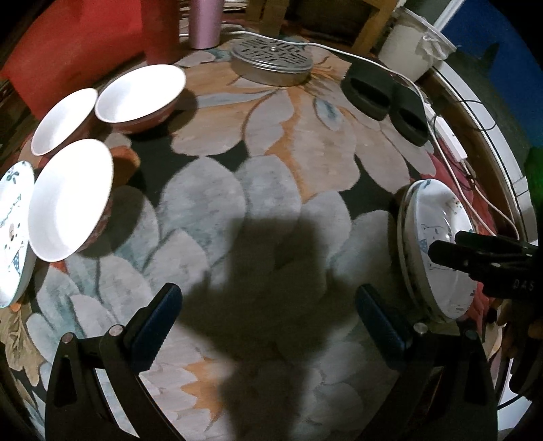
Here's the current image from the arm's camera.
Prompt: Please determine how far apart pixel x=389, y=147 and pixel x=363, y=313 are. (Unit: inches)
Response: around 11 in

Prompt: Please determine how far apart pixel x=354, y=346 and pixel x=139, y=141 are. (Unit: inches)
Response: around 13 in

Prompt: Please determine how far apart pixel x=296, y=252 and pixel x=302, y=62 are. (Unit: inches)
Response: around 11 in

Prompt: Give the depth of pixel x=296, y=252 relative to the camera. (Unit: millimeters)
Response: around 191 mm

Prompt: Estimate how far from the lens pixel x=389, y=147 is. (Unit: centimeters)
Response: around 28 cm

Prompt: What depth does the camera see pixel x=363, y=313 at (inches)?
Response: around 4 in

